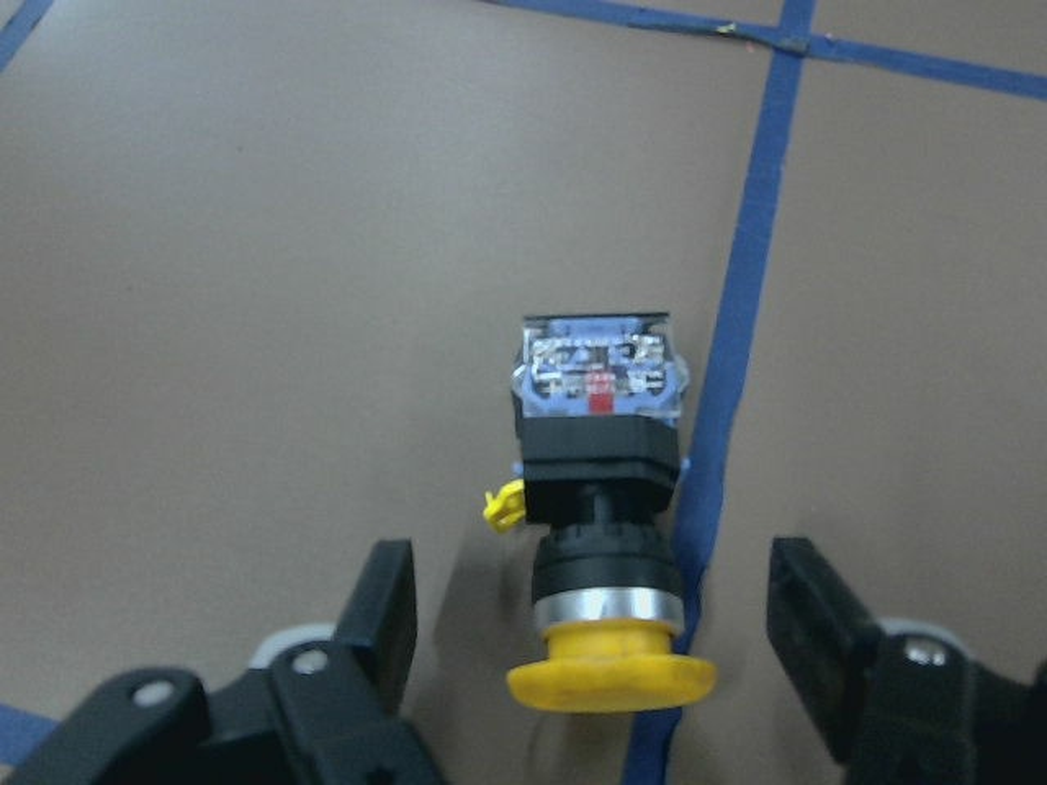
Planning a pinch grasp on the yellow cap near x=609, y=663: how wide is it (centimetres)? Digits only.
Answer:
1.7
